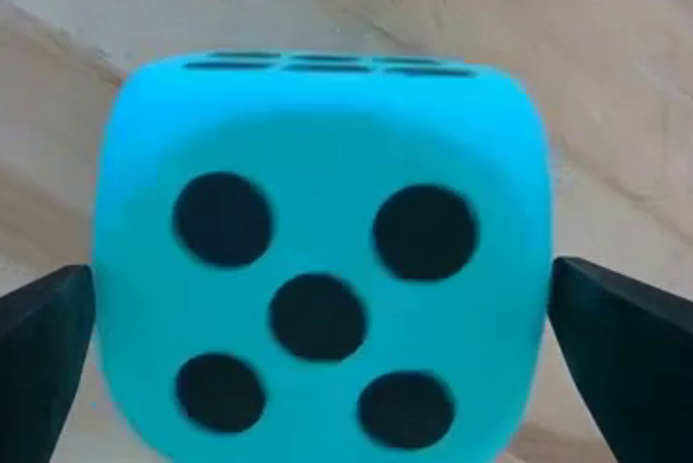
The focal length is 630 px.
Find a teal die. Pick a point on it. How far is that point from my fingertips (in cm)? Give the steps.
Where the fingertips would meet: at (339, 298), depth ≈ 10.9 cm
Teal die: at (319, 300), depth ≈ 10.8 cm
Ahead = object depth - fingertip depth = 10.8 - 10.9 = -0.1 cm
Right of the fingertips ≈ -0.3 cm
Down from the fingertips ≈ 0.0 cm
Distance = √(ahead² + right² + down²) = √((-0.1)² + (-0.3)² + 0.0²) = 0.3 cm
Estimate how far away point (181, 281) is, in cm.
10.8
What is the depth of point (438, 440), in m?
0.11
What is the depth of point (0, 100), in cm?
18.6
